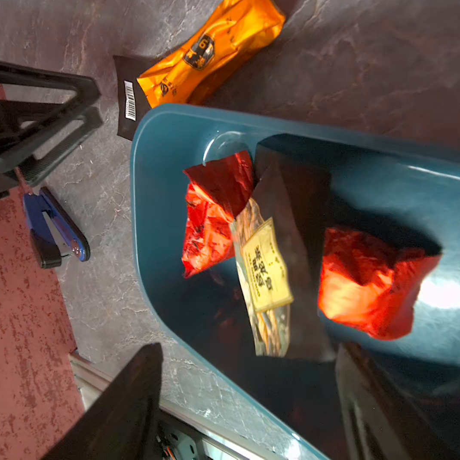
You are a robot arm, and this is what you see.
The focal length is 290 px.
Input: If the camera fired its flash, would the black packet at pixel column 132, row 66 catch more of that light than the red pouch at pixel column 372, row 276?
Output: no
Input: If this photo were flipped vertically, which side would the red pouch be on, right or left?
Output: right
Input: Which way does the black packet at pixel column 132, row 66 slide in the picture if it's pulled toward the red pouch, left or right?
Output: right
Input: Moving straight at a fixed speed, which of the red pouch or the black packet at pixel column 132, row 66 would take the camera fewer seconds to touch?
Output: the red pouch
